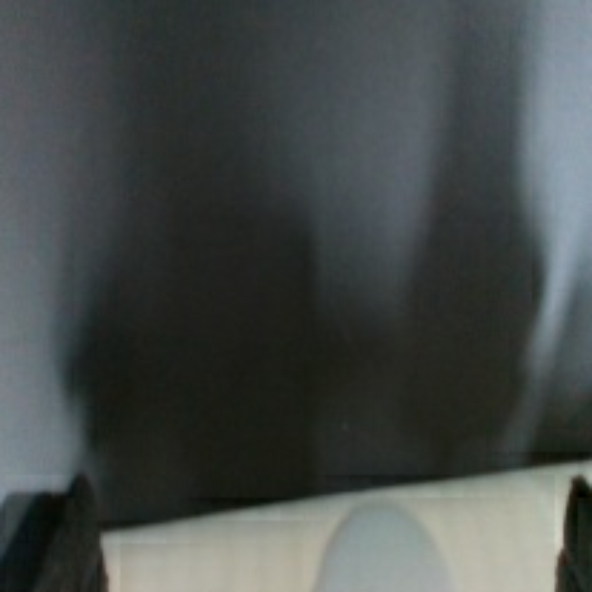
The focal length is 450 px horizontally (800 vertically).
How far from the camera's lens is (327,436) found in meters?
0.094

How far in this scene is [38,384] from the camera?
0.267 ft

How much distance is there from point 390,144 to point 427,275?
18 mm

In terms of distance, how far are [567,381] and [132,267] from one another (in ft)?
0.289

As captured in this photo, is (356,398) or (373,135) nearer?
(373,135)

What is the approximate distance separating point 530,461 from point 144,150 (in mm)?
85

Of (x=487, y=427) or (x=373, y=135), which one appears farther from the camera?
(x=487, y=427)

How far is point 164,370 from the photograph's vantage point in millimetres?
83

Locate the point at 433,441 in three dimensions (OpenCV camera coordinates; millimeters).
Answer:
(30, 18, 98)

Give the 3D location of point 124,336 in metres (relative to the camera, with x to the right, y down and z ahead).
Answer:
(-0.030, 0.004, 0.079)

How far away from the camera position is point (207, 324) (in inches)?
3.15

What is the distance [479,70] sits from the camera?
2.67 inches

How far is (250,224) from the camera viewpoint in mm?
73

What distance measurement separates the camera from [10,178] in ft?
0.219

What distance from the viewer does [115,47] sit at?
0.202 feet

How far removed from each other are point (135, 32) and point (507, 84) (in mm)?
55

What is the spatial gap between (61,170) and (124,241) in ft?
0.034

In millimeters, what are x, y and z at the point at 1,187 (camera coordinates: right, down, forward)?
(-43, -9, 67)

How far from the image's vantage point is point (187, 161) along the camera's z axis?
0.225 ft

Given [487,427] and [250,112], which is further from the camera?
[487,427]
